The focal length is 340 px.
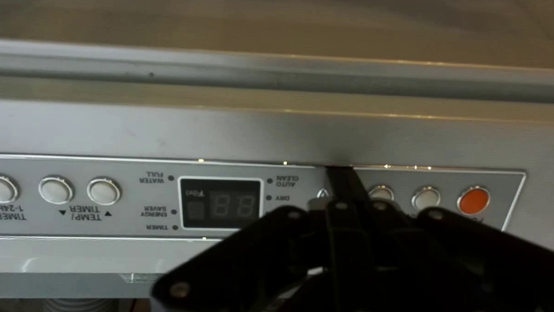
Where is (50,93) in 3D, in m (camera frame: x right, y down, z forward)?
(-0.101, -0.028, 0.151)

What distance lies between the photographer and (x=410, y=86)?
167 millimetres

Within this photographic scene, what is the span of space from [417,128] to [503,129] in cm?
4.3

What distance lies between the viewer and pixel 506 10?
21.1cm

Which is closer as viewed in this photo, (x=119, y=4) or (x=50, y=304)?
(x=119, y=4)

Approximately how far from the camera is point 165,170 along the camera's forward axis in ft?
0.540

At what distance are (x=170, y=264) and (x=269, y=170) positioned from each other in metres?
0.081

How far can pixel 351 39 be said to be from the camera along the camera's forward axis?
0.557 ft

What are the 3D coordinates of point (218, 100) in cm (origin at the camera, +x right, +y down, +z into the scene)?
(-2.7, -2.6, 15.7)

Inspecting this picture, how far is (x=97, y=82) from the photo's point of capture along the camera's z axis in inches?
6.18

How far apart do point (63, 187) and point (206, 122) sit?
0.078m

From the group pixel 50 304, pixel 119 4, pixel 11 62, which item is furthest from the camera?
pixel 50 304

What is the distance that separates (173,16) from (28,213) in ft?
0.404

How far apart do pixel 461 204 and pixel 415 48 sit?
0.086m

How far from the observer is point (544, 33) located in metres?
0.192

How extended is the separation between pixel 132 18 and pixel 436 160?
0.550ft

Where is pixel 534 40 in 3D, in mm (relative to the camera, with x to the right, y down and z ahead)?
(141, -63, 185)

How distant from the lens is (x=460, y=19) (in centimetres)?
19.7

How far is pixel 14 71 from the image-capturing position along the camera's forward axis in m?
0.154

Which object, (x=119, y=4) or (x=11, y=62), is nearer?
(x=11, y=62)

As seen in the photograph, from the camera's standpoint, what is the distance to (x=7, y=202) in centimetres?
16.6

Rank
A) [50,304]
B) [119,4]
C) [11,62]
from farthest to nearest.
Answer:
[50,304] > [119,4] > [11,62]
